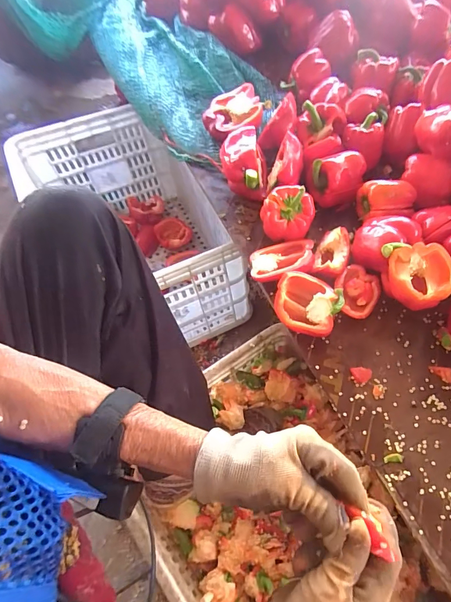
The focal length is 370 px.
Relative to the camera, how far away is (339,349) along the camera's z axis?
498 millimetres

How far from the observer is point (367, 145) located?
24.41 inches

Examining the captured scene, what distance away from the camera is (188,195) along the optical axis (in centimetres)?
111.1

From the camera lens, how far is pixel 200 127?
2.432ft

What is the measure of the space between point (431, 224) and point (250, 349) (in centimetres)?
33.8

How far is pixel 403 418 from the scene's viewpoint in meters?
0.44

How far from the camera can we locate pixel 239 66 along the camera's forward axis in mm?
806

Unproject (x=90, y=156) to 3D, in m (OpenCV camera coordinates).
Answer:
(-0.309, -0.343, 1.012)

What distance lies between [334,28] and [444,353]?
0.71m

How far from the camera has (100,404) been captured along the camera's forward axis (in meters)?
0.31

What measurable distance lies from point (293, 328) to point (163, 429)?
0.812 feet

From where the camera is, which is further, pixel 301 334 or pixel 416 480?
pixel 301 334

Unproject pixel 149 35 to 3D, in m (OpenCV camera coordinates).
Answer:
(-0.144, -0.560, 0.885)

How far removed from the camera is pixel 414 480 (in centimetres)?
39.5

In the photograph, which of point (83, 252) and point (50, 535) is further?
point (83, 252)

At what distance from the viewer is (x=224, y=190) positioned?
2.201 ft

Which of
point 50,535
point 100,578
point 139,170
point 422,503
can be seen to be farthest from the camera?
point 139,170

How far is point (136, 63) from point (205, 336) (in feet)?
1.93

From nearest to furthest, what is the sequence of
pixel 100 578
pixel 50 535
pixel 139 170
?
pixel 50 535 → pixel 100 578 → pixel 139 170

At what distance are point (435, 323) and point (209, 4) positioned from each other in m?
0.88

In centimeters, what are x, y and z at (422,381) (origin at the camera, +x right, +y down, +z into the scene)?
(27.1, 11.2, 45.7)

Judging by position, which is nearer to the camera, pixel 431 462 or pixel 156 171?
pixel 431 462

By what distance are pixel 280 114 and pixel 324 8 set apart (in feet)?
1.53
